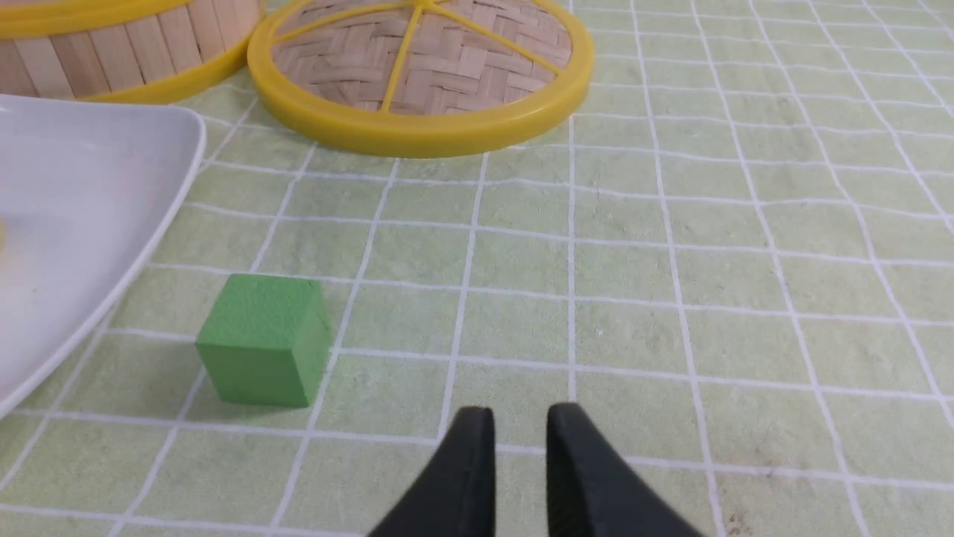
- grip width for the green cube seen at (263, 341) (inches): 2
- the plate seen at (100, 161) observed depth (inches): 14
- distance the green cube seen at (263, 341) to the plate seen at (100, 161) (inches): 8
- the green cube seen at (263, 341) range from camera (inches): 9
